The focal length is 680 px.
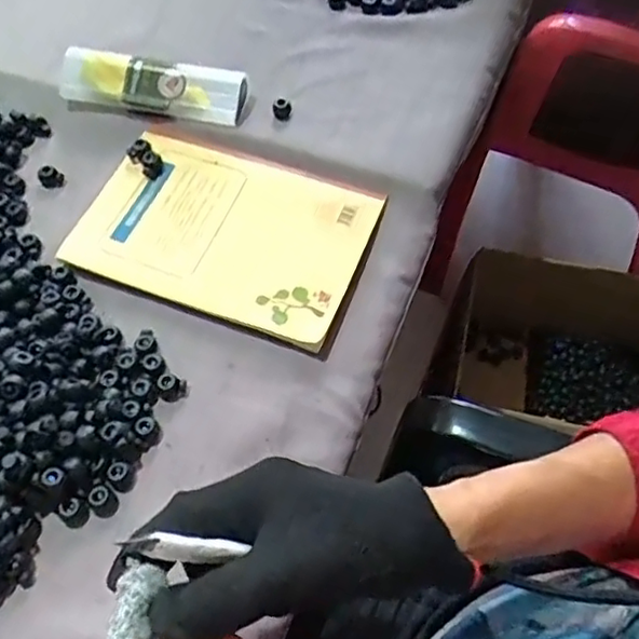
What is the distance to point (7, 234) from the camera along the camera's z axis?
51.4 centimetres

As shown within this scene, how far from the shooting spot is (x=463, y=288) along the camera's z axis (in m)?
0.971

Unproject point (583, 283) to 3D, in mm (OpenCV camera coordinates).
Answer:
(362, -50, 935)

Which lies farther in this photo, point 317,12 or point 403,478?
point 317,12

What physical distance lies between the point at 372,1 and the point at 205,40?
0.161 meters

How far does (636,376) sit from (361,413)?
71.4 cm

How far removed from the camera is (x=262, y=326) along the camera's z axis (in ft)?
1.533

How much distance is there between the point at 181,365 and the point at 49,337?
8.9cm

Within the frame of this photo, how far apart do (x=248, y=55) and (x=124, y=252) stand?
0.224 metres

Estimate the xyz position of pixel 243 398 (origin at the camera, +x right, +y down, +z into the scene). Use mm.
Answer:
(-50, 52, 450)

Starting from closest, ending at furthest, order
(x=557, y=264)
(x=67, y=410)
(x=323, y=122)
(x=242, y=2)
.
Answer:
(x=67, y=410) < (x=323, y=122) < (x=242, y=2) < (x=557, y=264)

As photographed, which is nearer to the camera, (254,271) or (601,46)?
(254,271)

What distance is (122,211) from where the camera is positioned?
20.46 inches

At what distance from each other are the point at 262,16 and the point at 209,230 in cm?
24.0

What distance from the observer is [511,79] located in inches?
30.42

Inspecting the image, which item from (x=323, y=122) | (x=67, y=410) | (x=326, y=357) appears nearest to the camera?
(x=67, y=410)

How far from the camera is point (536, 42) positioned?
2.325ft

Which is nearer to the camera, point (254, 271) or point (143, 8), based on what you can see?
point (254, 271)

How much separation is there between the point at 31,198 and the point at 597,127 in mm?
614

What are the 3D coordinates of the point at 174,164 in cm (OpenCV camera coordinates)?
(-11.7, -12.4, 54.7)

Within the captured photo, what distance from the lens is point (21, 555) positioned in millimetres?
388

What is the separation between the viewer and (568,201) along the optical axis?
87.0cm

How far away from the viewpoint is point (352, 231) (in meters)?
0.509
